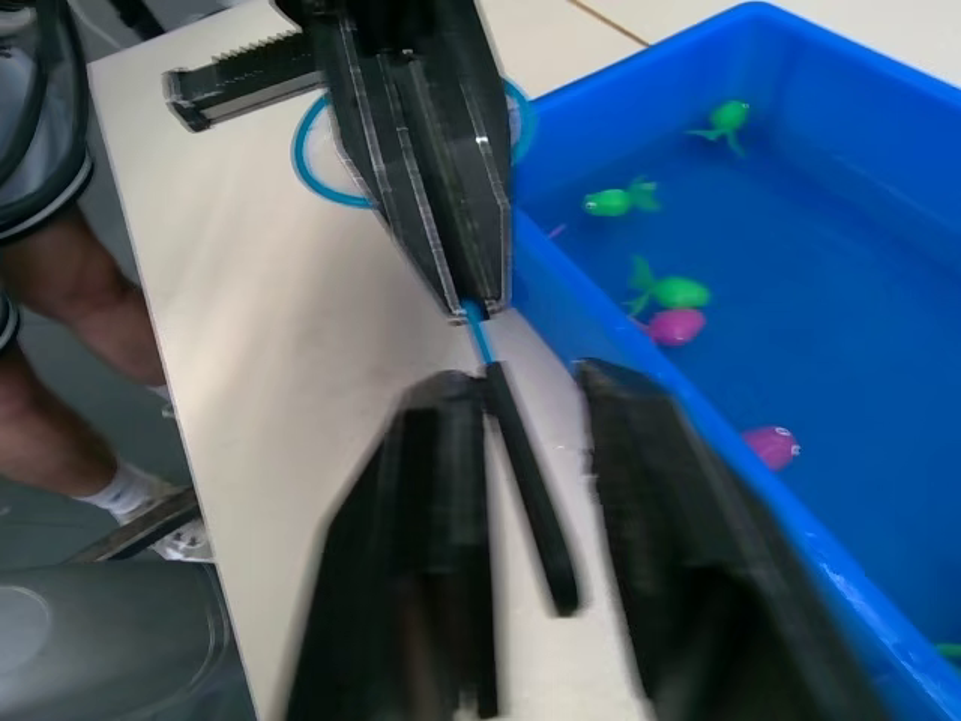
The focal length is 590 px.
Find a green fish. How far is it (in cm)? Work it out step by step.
Pixel: (729, 116)
Edge pixels: (718, 138), (735, 101)
Size in pixels = √((735 - 718)² + (138 - 101)²) = 41 px
Actual size ≈ 2.1 cm
Depth = focal length × actual size / size in pixels = 590 × 2.1 / 41 = 30.2 cm
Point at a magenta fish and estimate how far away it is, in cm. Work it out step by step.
Pixel: (775, 446)
Edge pixels: (760, 428), (789, 460)
Size in pixels = √((789 - 760)² + (460 - 428)²) = 43 px
Actual size ≈ 1.5 cm
Depth = focal length × actual size / size in pixels = 590 × 1.5 / 43 = 20.6 cm
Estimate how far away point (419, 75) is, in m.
0.115
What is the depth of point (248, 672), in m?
0.217
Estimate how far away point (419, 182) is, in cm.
10.8
